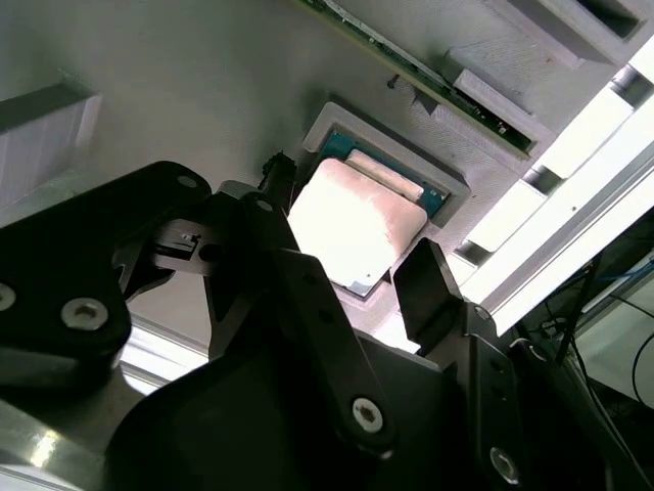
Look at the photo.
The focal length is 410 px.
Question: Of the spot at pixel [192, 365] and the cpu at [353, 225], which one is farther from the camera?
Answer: The spot at pixel [192, 365] lies farther out.

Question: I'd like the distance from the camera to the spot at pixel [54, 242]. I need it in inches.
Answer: It's roughly 2.9 in from the lens.

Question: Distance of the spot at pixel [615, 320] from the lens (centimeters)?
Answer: About 108.5 cm from the camera.

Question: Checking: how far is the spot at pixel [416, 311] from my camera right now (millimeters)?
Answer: 136 mm from the camera.

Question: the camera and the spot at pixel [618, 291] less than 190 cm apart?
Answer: Yes.

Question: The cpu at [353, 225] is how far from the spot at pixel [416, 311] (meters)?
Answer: Just about 0.036 m.

